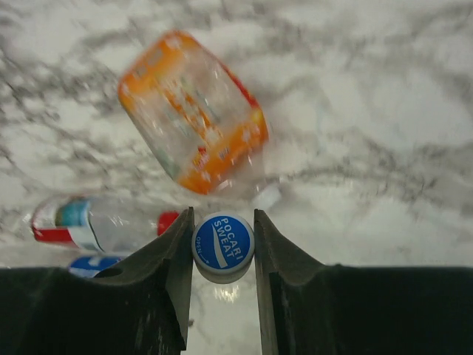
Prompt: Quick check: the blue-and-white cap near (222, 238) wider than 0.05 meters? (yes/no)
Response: No.

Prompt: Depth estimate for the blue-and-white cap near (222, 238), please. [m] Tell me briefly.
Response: About 0.13 meters from the camera.

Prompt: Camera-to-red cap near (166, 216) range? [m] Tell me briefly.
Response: It's 0.31 meters away.

